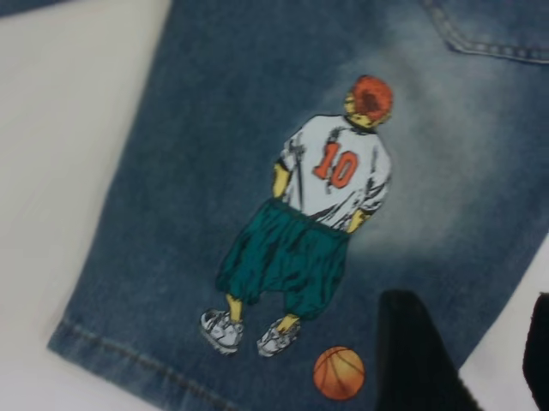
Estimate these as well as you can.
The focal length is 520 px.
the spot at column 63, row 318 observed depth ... 0.276 metres
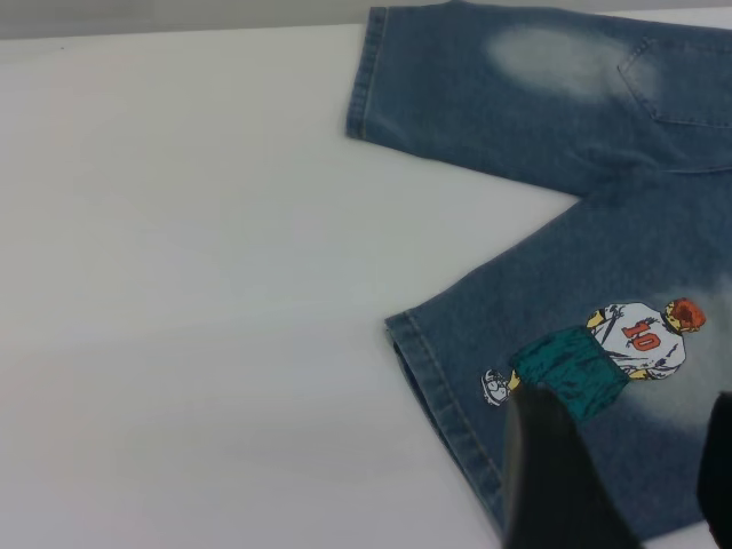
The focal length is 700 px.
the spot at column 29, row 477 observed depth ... 0.426 metres
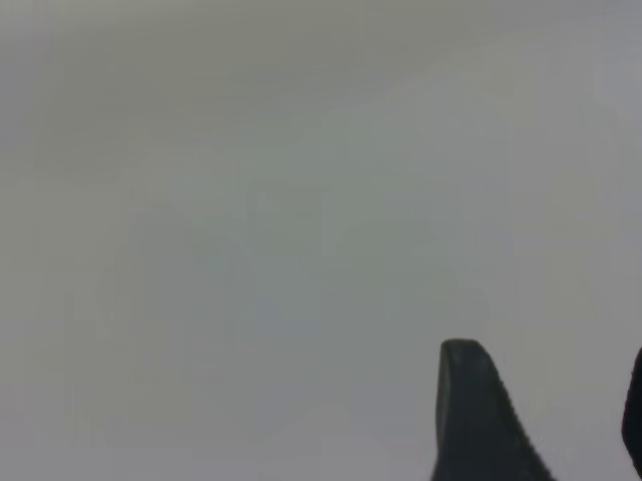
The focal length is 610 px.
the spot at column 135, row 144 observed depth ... 0.375 metres
